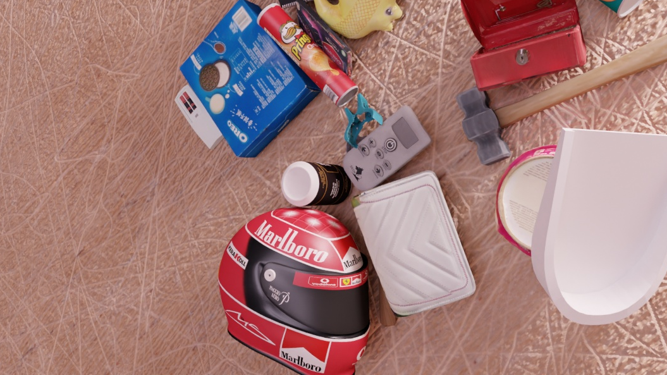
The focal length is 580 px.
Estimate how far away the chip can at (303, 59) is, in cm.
102.4
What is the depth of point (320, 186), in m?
0.938
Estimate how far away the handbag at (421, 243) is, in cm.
89.4
